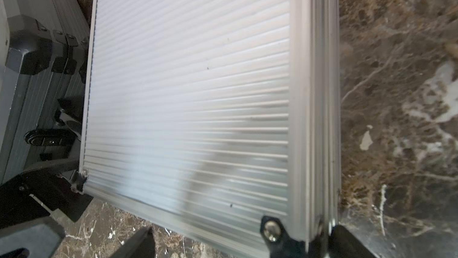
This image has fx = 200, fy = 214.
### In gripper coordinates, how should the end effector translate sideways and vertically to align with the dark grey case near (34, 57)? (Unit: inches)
left: 10.1 in; up: 1.6 in

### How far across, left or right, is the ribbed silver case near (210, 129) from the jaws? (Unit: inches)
left: 0.6 in

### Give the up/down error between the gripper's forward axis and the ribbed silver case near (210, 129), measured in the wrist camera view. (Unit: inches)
up: 1.5 in

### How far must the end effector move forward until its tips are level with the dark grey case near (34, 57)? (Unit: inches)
7.6 in

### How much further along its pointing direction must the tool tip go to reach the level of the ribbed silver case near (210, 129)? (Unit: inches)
1.2 in

